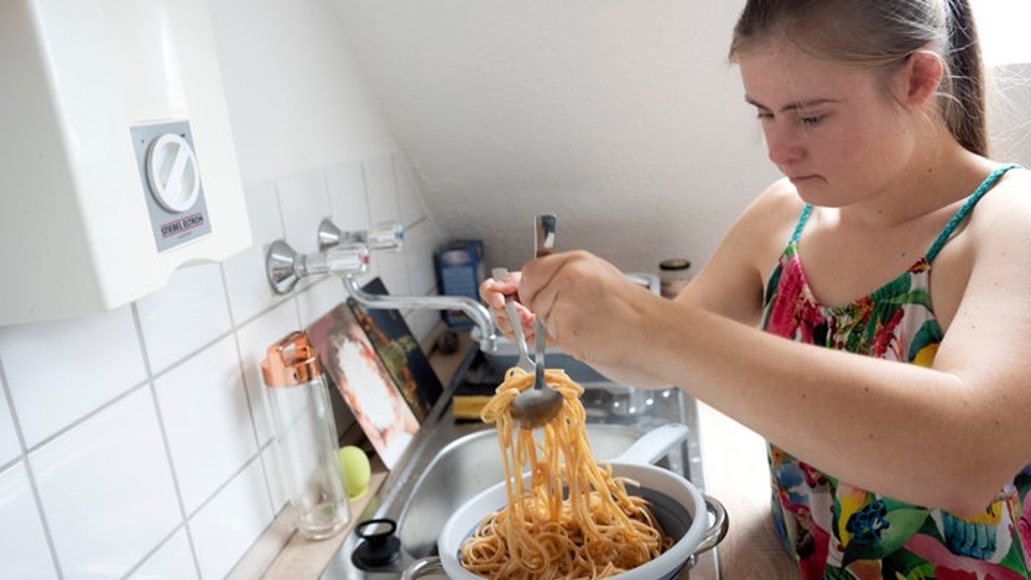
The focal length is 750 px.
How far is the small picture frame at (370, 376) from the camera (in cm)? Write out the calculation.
Edge pixels: (322, 316), (405, 452)
Physical size ≈ 27.1 cm
Size in the image = sqrt((405 - 322)^2 + (452 - 316)^2) = 159 px
Depth = focal length * physical size / size in the image = 750 * 27.1 / 159 = 127.8 cm
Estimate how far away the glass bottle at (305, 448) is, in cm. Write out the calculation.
Edge pixels: (285, 335), (328, 538)
Physical size ≈ 30.4 cm
Size in the image = sqrt((328 - 285)^2 + (538 - 335)^2) = 208 px
Depth = focal length * physical size / size in the image = 750 * 30.4 / 208 = 109.6 cm
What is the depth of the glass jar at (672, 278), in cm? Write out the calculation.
Edge pixels: (674, 258), (674, 297)
Physical size ≈ 9.4 cm
Size in the image = 297 - 258 = 39 px
Depth = focal length * physical size / size in the image = 750 * 9.4 / 39 = 180.8 cm
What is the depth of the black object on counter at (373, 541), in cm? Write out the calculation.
Edge pixels: (376, 518), (376, 572)
Physical size ≈ 7.2 cm
Size in the image = 572 - 518 = 54 px
Depth = focal length * physical size / size in the image = 750 * 7.2 / 54 = 100.0 cm
